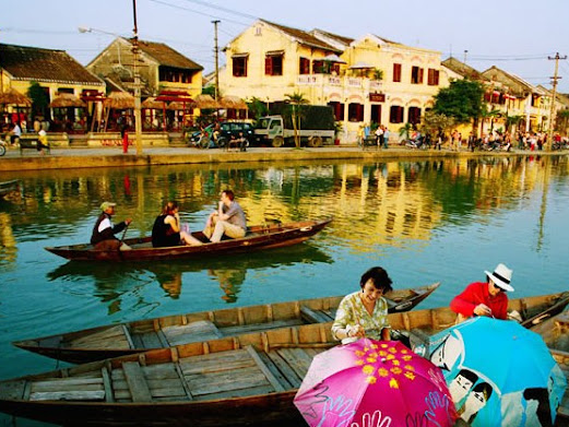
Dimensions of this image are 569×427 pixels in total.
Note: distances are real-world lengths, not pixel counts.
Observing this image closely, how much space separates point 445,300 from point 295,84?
107 feet

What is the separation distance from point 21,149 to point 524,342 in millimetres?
25715

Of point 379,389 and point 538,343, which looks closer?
point 379,389

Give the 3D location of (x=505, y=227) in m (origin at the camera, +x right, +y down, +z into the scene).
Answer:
(6.78, 0.44, 16.13)

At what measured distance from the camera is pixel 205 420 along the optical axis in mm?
5305

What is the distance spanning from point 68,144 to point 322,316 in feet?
85.6

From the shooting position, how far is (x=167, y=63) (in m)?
43.3

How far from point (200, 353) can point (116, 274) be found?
5398mm

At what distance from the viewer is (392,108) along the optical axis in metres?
45.3

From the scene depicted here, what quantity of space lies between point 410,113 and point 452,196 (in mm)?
26437

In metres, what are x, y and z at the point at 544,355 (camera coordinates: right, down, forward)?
(2.29, 1.25, 4.61)

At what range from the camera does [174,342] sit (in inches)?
265

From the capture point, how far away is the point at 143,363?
5.84 meters

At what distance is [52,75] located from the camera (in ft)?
118

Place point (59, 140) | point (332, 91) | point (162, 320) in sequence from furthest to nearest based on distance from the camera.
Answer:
point (332, 91) → point (59, 140) → point (162, 320)

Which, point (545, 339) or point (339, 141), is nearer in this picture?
point (545, 339)

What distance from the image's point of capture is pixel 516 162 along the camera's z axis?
39.1 meters

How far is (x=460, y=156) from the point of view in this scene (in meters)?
39.7

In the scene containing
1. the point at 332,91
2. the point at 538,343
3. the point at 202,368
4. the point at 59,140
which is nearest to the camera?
the point at 538,343

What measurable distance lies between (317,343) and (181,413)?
2.02m

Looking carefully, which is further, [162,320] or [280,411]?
[162,320]

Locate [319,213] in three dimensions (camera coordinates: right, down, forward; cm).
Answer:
(115, 0, 1742)

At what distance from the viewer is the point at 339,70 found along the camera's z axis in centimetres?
4317
